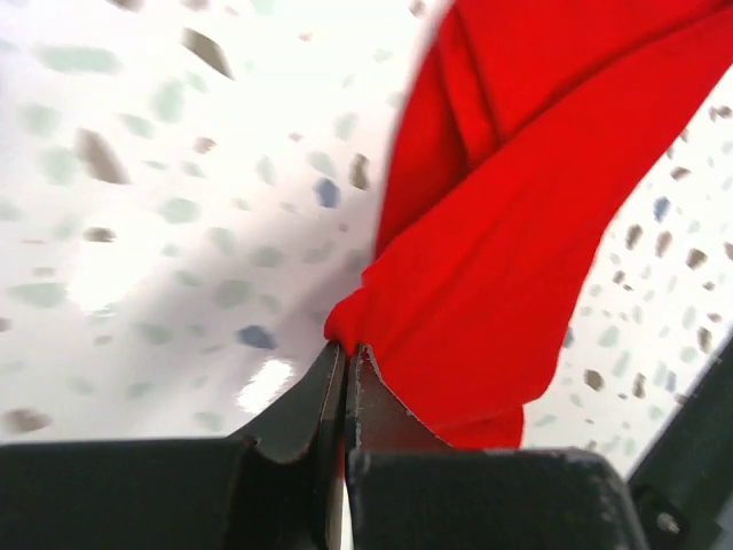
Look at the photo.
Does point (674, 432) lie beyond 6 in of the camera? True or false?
True
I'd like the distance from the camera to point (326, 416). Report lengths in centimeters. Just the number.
8.5
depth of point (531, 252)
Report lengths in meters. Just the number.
0.270
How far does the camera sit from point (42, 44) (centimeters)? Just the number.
19.9
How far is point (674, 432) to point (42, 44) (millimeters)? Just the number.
486
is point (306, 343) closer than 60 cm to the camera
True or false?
True
